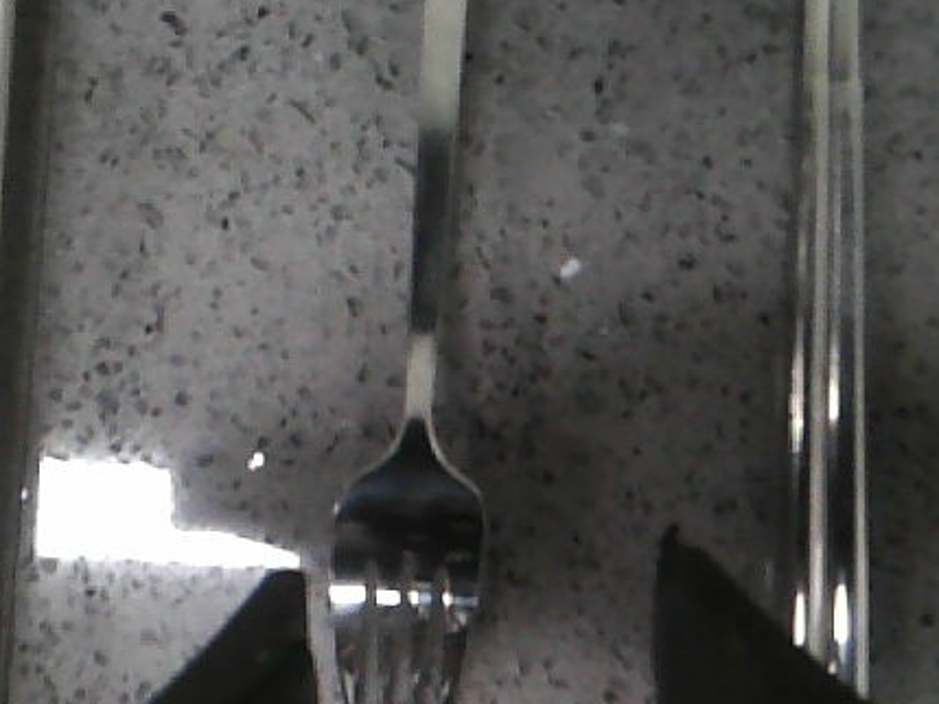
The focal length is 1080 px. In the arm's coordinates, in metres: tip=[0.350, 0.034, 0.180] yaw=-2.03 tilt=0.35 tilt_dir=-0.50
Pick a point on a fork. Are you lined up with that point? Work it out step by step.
Fork: pixel (412, 523)
Spot straight below the gripper: (485, 540)
Gap right in the picture: about -0.012 m
Gap up in the picture: about 0.003 m
Picture right, in the arm's axes = (cos(yaw), sin(yaw)) = (cos(-2.03), sin(-2.03)) = (-0.443, -0.896)
Picture up, in the arm's axes = (-sin(yaw), cos(yaw)) = (0.896, -0.443)
Move = gap right * picture right + gap up * picture up = -0.012 * (-0.443, -0.896) + 0.003 * (0.896, -0.443) = (0.008, 0.009) m
New position = tip + move = (0.350, 0.034) + (0.008, 0.009) = (0.358, 0.043) m
Length of the move = sqrt(0.008^2 + 0.009^2) = 0.012 m
Lined up (within 0.02 m)? 0.012 < 0.02, so yes
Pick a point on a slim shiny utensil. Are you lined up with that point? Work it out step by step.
Slim shiny utensil: pixel (826, 554)
Spot straight below the gripper: (485, 540)
Gap right in the picture: about 0.058 m
Gap up in the picture: about -0.006 m
Picture right, in the arm's axes = (cos(yaw), sin(yaw)) = (cos(-2.03), sin(-2.03)) = (-0.443, -0.896)
Picture up, in the arm's axes = (-sin(yaw), cos(yaw)) = (0.896, -0.443)
Move = gap right * picture right + gap up * picture up = 0.058 * (-0.443, -0.896) + (-0.006) * (0.896, -0.443) = (-0.031, -0.049) m
New position = tip + move = (0.350, 0.034) + (-0.031, -0.049) = (0.319, -0.015) m
Length of the move = sqrt((-0.031)^2 + (-0.049)^2) = 0.058 m
Lined up (within 0.02 m)? 0.058 >= 0.02, so no
